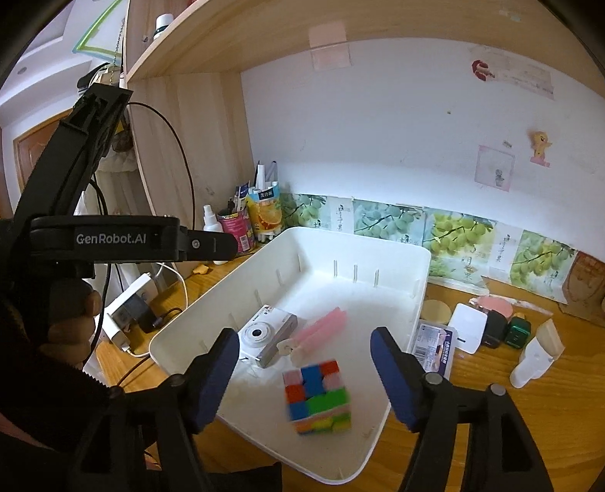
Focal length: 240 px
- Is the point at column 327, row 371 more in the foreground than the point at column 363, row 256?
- Yes.
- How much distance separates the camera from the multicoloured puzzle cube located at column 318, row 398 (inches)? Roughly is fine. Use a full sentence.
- The camera is separated from the multicoloured puzzle cube located at column 318, row 398 by 7 in.
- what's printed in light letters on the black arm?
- GenRobot.AI
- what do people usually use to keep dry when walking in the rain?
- an umbrella
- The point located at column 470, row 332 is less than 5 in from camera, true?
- No.
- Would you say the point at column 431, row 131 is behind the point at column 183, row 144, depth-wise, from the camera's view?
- No.
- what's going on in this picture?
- a black gripper is held over a white plastic bin on a wooden desk, with a camera, a pink item and a colourful cube inside the bin.
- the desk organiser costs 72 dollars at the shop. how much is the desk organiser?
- 72 dollars
